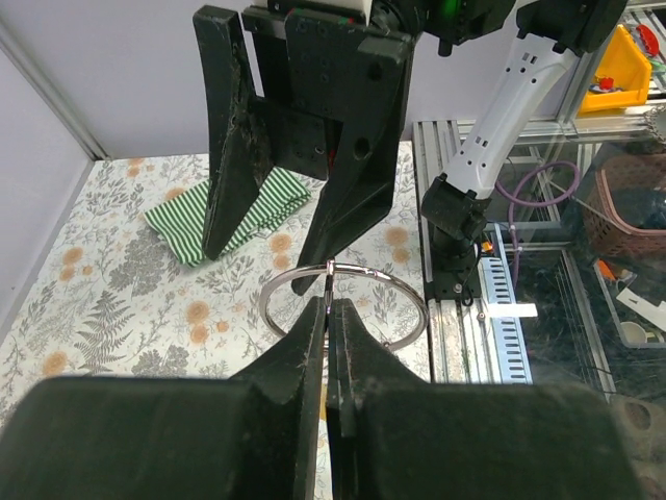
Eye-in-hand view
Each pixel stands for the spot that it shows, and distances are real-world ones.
Give me the direct distance from the point at (223,90) to the point at (324,460). A rough figure will do. Say it as you would aloud.
Answer:
seven inches
Looking at this photo, what's the depth of the point at (396,246)? A rough figure will do. Say it as you would aloud.
Answer:
twenty-seven inches
How far from the camera would you say the point at (242,188) is? A rough figure will do. Say it as you would aloud.
Answer:
nine inches
